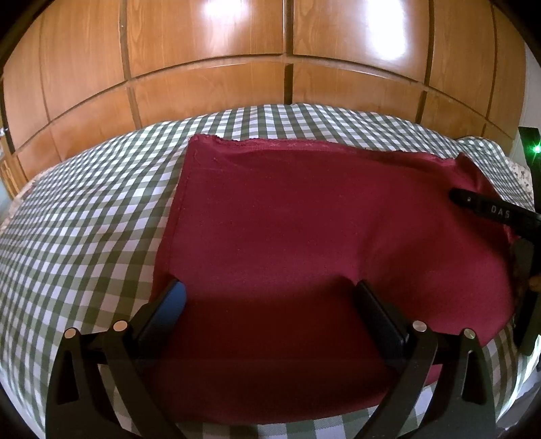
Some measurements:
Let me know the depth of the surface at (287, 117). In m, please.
0.363 m, roughly.

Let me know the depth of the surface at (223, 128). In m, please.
0.343 m, roughly.

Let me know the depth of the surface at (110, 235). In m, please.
0.172 m, roughly.

